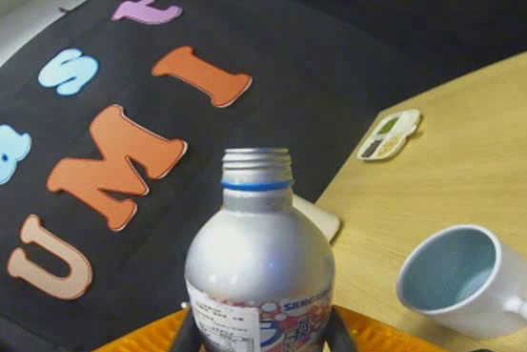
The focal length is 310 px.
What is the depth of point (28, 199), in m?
0.80
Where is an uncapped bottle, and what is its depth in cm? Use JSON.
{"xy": [259, 278], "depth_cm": 10.2}
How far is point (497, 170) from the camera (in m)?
0.26
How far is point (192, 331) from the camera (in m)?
0.12
